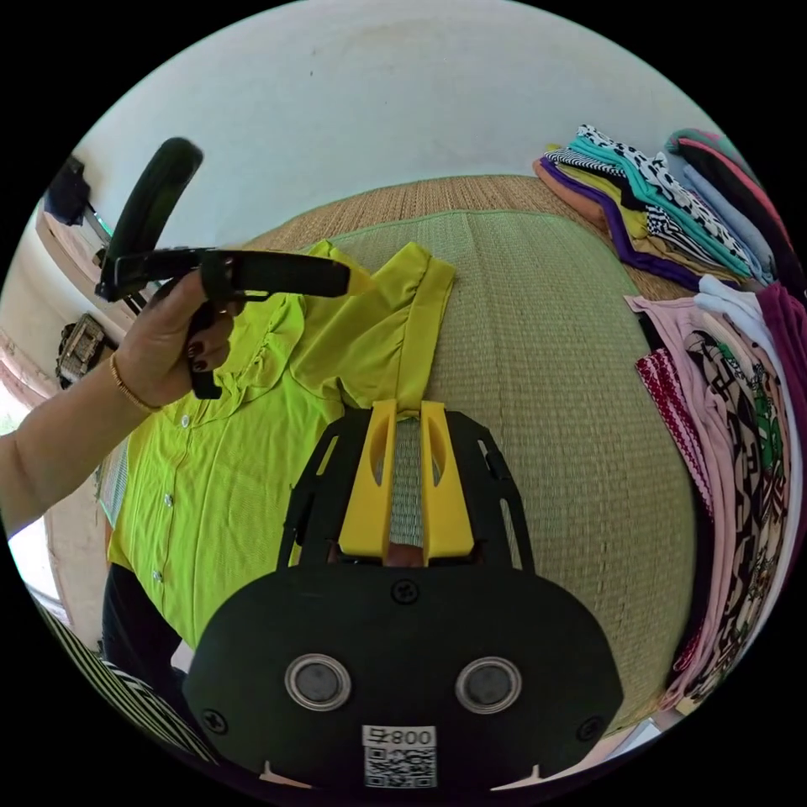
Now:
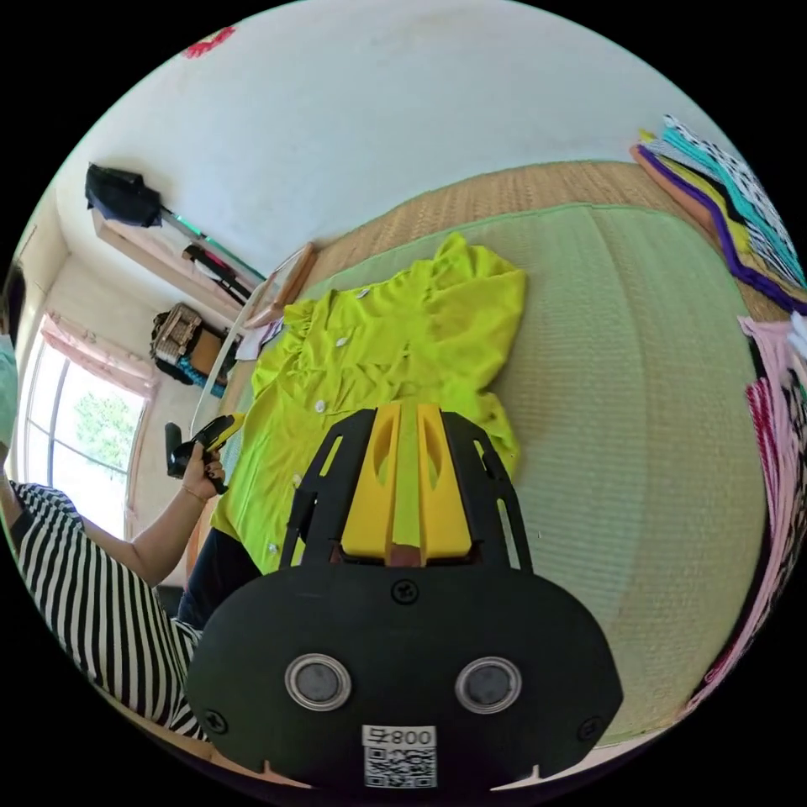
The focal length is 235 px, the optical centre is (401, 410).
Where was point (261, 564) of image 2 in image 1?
[151, 594]
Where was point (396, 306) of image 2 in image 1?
[263, 315]
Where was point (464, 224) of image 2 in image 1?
[344, 233]
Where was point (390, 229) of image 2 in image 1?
[281, 240]
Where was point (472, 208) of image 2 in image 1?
[356, 219]
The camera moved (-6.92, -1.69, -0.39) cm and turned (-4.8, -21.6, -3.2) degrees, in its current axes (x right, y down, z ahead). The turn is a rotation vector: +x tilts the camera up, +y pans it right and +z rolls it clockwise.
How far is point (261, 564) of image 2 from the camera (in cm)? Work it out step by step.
Match in image 1: (151, 594)
Lens distortion: too large to triangulate
Depth ≈ 31.4 cm
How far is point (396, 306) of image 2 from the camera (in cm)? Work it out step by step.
Match in image 1: (263, 315)
Lens distortion: too large to triangulate
Depth ≈ 35.5 cm
